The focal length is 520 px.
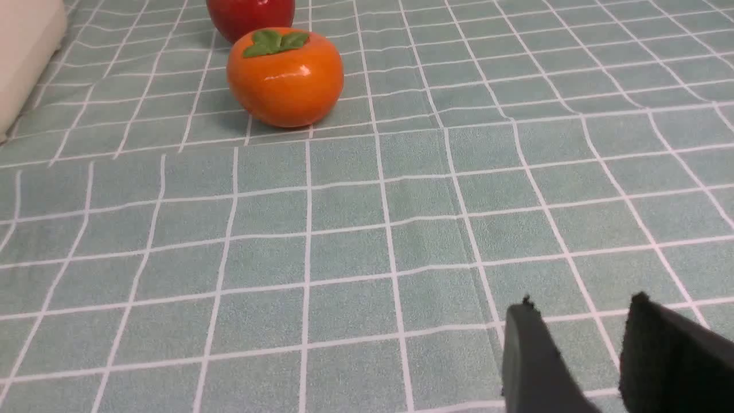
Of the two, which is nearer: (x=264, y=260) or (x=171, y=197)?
(x=264, y=260)

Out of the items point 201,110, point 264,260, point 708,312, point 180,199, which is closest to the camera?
point 708,312

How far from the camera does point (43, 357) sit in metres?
0.264

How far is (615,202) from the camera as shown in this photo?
0.307m

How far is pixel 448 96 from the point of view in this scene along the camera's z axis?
1.347 ft

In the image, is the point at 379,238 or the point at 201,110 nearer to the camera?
the point at 379,238

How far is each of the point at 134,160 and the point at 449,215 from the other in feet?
0.746

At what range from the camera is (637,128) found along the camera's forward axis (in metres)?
0.356

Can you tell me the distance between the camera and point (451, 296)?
0.880 ft

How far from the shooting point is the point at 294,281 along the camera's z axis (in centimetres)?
28.5

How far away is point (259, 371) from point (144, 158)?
0.665ft

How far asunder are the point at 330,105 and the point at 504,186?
14.2 centimetres

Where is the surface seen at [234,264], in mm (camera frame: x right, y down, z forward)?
(-82, 28, 298)

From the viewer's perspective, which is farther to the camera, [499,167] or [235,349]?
[499,167]

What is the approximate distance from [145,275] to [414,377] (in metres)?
0.166

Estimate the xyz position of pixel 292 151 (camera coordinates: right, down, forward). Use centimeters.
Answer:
(-6.0, -4.5, 36.5)

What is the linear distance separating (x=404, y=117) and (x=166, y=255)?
7.72 inches

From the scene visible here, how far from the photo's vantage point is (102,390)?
246 millimetres

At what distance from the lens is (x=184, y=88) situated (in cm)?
45.8

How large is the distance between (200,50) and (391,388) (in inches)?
16.03

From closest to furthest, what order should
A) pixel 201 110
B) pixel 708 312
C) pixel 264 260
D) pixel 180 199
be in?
pixel 708 312, pixel 264 260, pixel 180 199, pixel 201 110

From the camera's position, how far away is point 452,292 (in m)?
0.270

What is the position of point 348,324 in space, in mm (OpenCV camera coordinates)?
(-15, 55, 261)
